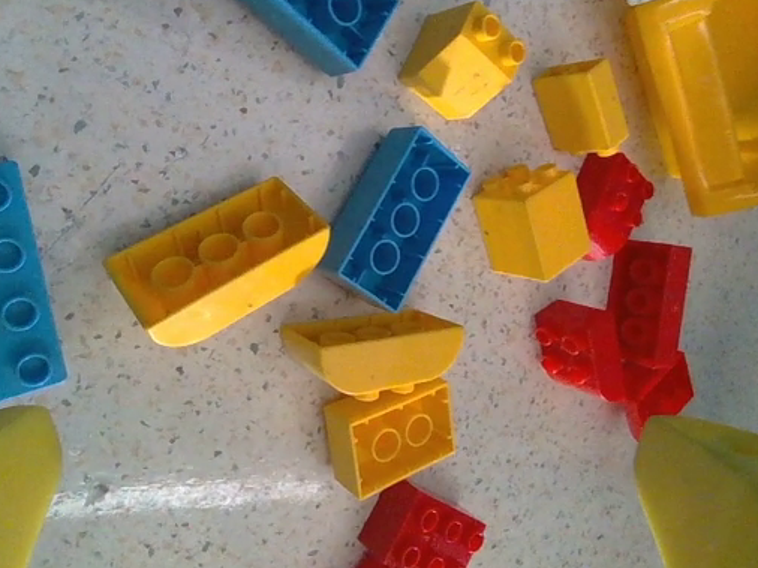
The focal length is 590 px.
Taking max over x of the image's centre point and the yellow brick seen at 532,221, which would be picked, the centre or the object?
the object
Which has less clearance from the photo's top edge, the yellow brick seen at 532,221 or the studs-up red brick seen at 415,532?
the yellow brick
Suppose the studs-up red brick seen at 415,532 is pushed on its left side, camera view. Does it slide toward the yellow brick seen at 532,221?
yes
